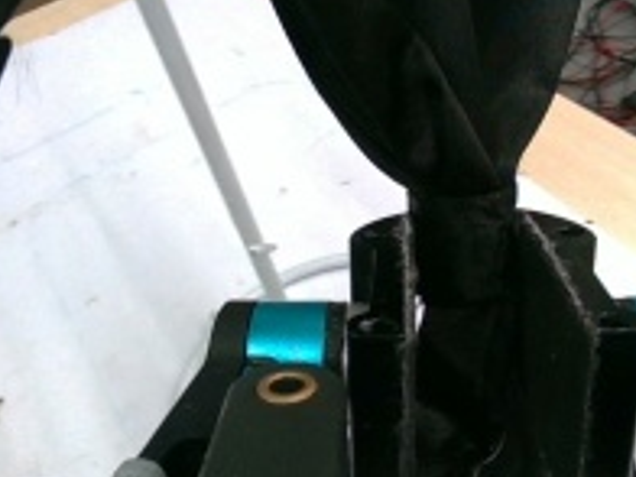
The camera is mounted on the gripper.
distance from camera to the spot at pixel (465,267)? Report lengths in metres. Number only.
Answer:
0.095
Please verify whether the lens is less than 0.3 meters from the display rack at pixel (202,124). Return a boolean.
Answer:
true
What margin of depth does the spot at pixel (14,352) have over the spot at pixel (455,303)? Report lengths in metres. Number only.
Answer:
0.227
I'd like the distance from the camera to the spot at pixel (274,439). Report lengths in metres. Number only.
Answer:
0.061
